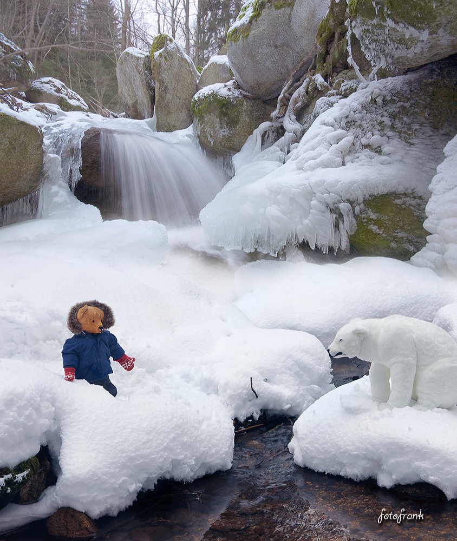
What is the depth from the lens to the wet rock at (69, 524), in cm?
154.7
